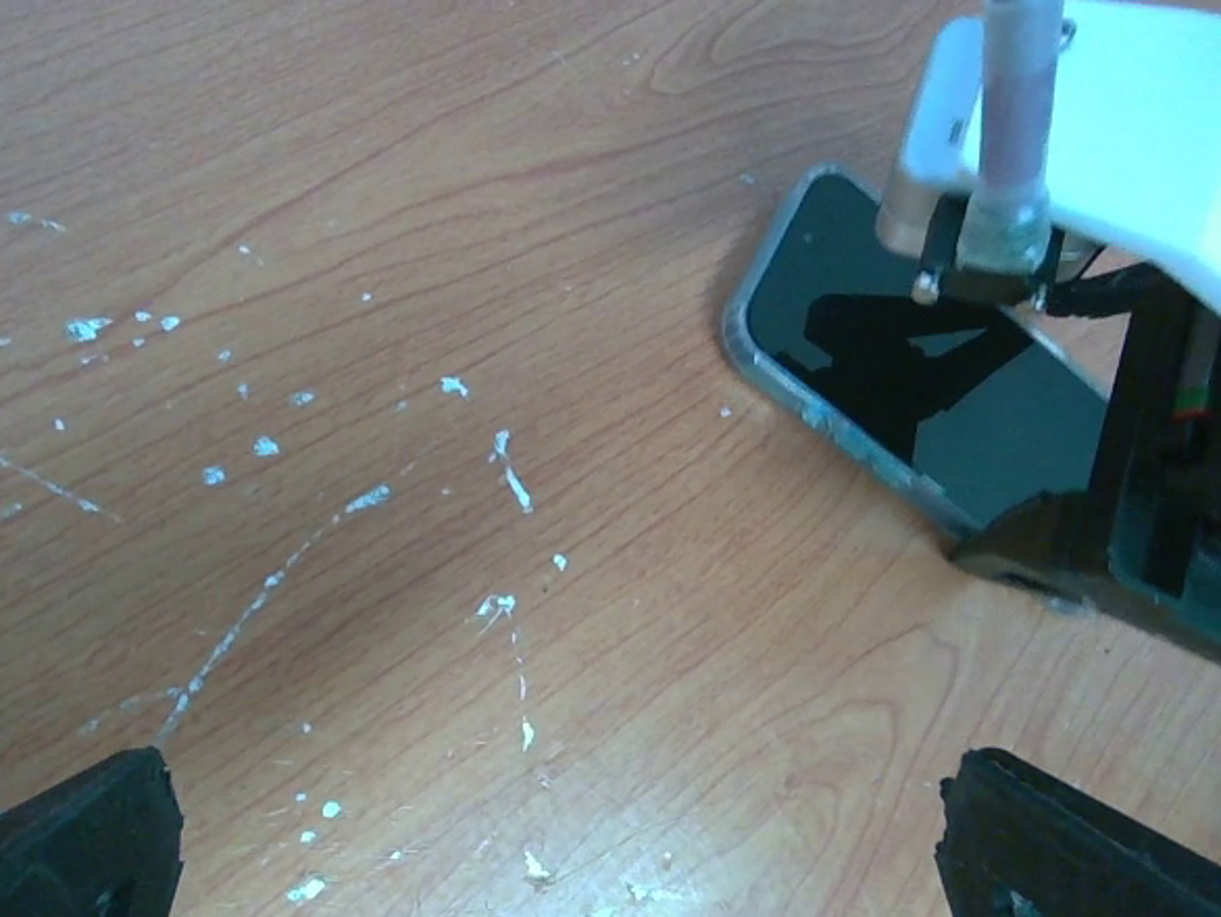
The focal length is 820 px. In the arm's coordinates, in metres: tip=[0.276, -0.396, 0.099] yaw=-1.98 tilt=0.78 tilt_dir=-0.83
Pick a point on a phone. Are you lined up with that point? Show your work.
Phone: at (967, 411)
Where the gripper would land if lowered straight down: (406, 765)
Gap right in the picture ≈ 0.158 m
Gap up in the picture ≈ 0.096 m
Picture right, in the arm's axes = (cos(yaw), sin(yaw)) = (cos(-1.98), sin(-1.98)) = (-0.398, -0.917)
Picture up, in the arm's axes = (-sin(yaw), cos(yaw)) = (0.917, -0.398)
Move = gap right × picture right + gap up × picture up = 0.158 × (-0.398, -0.917) + 0.096 × (0.917, -0.398) = (0.025, -0.183) m
Target = tip + move = (0.276, -0.396) + (0.025, -0.183) = (0.301, -0.579) m
Length of the move = √(0.025² + (-0.183)²) = 0.185 m
Lined up (within 0.02 m)? 0.185 ≥ 0.02, so no
